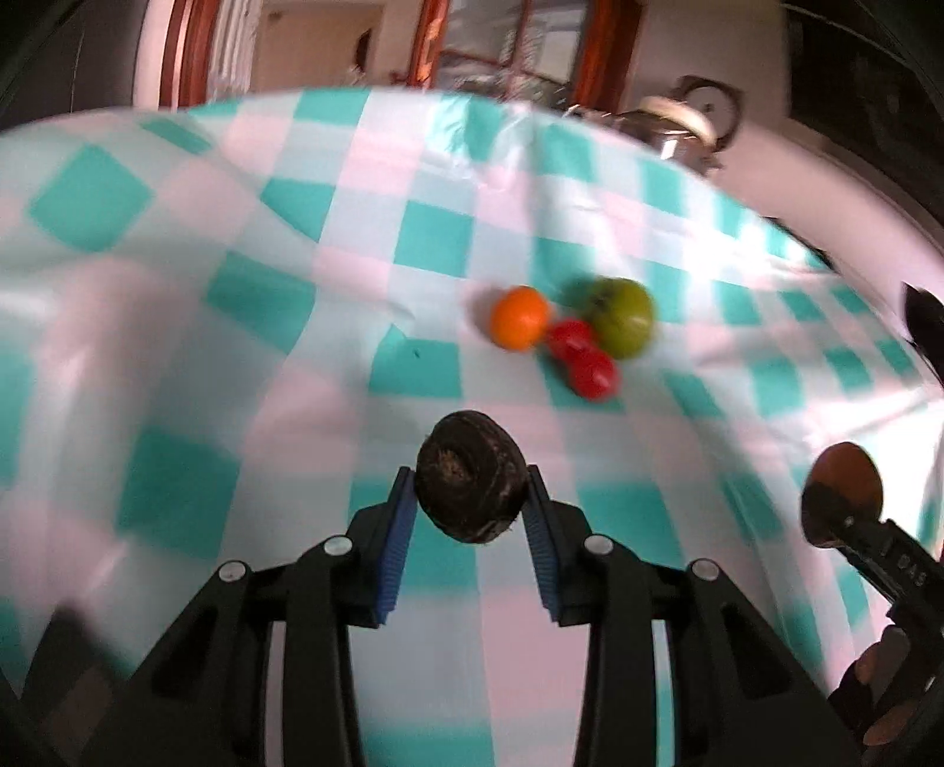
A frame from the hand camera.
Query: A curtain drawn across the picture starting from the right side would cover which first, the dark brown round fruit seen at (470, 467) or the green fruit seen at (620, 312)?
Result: The green fruit.
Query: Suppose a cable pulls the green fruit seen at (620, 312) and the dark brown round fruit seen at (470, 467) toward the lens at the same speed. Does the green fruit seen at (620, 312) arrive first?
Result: No.
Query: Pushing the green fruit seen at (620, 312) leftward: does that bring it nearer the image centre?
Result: Yes.
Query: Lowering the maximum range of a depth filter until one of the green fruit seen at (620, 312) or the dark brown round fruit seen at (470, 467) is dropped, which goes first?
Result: The green fruit.
